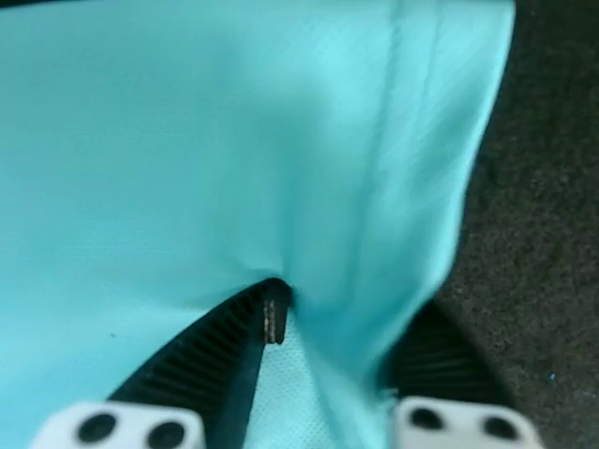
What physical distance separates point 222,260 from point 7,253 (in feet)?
0.19

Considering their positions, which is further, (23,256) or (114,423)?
(23,256)

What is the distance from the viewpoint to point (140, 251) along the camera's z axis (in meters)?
0.12

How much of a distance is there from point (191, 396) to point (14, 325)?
0.07m

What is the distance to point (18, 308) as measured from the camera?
12.0cm

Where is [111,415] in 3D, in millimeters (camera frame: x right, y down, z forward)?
(-35, 34, 74)

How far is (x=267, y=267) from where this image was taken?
0.408 ft

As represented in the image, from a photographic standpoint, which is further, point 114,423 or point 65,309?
point 65,309

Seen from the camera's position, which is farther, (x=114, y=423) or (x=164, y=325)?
(x=164, y=325)

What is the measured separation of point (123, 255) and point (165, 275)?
1.3 cm

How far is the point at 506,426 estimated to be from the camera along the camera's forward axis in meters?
0.08

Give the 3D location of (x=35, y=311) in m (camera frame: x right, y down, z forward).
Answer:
(-0.078, 0.025, 0.120)

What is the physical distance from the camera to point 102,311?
12.3 centimetres

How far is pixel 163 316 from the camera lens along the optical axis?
0.410 ft

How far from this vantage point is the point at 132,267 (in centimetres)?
12.0

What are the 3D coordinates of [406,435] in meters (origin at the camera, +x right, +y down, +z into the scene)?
(0.016, 0.036, 0.072)

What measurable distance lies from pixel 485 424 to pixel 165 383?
62 millimetres

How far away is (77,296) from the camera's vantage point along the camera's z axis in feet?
0.40

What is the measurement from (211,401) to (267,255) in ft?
0.16

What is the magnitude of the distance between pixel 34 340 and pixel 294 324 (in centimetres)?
7.6

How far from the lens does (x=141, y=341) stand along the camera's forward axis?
0.413 ft
